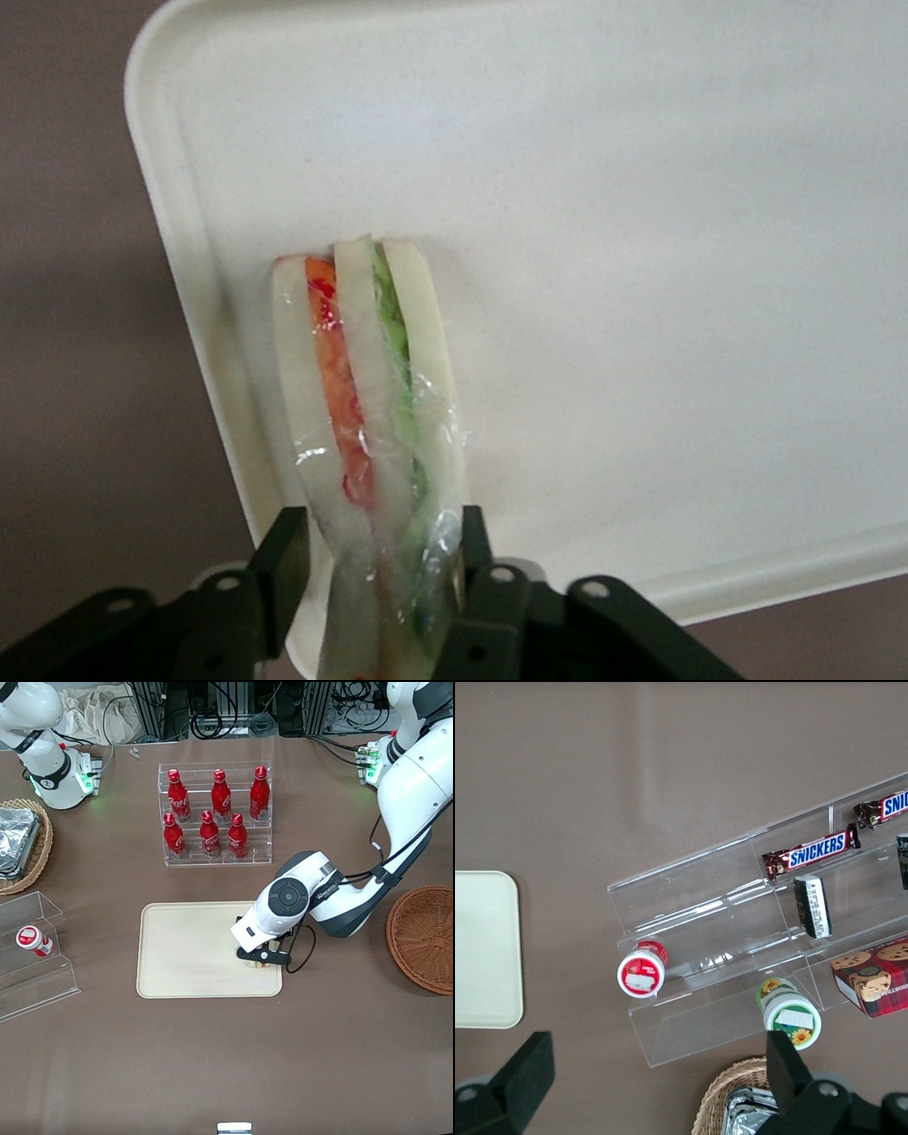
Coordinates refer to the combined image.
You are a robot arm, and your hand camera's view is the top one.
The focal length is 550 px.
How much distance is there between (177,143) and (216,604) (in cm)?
13.6

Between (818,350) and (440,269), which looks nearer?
(440,269)

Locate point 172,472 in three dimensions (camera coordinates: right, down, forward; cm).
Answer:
(-10.6, 4.7, 20.4)

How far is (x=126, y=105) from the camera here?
165mm

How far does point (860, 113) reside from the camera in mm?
202

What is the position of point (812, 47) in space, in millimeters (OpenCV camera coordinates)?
(125, -106, 192)

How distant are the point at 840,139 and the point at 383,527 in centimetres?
21.3

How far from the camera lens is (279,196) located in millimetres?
181

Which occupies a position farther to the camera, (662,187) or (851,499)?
(851,499)

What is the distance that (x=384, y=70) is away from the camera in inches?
6.91

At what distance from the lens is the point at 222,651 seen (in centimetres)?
8.7

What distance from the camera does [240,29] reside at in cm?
16.7

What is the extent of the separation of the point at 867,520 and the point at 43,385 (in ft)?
1.146

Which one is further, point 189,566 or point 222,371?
point 189,566

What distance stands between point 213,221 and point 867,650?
0.365 meters

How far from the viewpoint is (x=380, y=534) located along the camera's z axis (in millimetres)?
139

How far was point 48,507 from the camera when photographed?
20.1 cm
